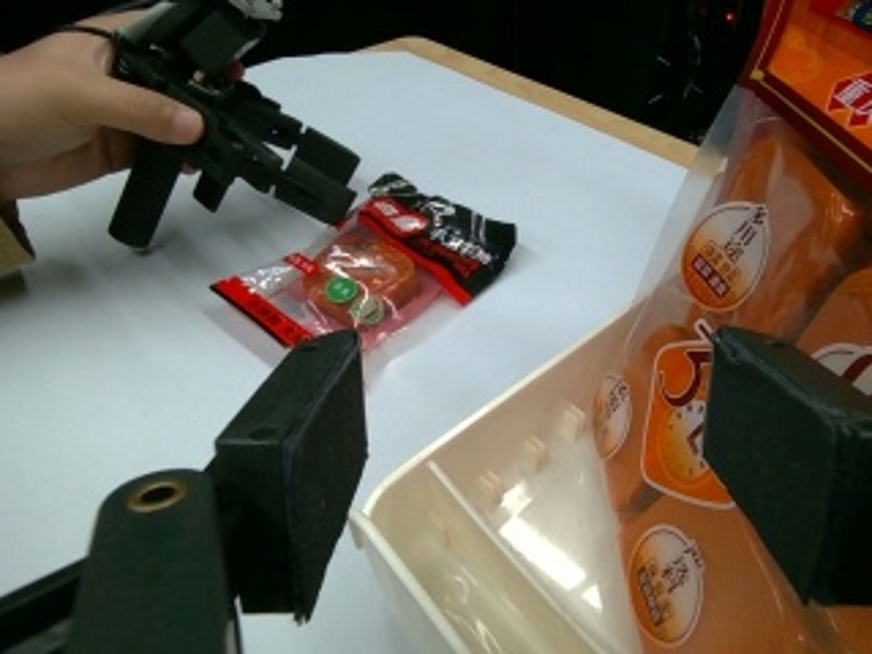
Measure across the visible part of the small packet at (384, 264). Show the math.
True size ≈ 14.1 cm
Endpoints: (272, 336), (470, 210)
Apparent size = sqrt((470 - 272)^2 + (336 - 210)^2) = 235 px
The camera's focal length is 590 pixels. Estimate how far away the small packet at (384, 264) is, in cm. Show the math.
Distance = focal length * true size / apparent size = 590 * 14.1 / 235 = 35.4 cm
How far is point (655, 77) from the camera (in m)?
1.67
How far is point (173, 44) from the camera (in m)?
0.31
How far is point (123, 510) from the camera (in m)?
0.06
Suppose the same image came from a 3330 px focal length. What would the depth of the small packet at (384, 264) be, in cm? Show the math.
Distance = focal length * true size / apparent size = 3330 * 14.1 / 235 = 199.8 cm
